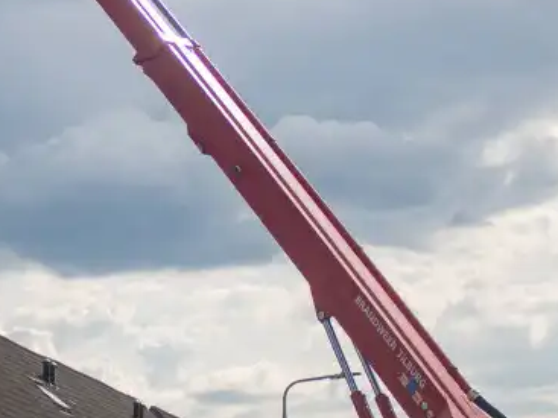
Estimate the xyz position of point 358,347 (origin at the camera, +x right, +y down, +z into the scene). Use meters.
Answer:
(0.78, 1.37, 17.69)

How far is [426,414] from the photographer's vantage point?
1714cm

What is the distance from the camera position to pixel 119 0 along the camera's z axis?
1982 cm

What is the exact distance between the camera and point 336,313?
17768 millimetres

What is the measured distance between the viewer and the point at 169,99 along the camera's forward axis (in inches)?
755

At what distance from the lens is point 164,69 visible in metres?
19.2

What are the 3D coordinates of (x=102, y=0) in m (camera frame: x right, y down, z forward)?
(-1.98, -2.35, 19.97)

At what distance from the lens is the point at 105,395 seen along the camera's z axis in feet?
179

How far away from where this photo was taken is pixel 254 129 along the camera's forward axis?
19.0 metres

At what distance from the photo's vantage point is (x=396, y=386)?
57.1 feet

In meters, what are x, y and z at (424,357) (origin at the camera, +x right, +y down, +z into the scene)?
(1.40, 1.44, 17.34)

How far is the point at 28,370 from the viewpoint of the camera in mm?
47310
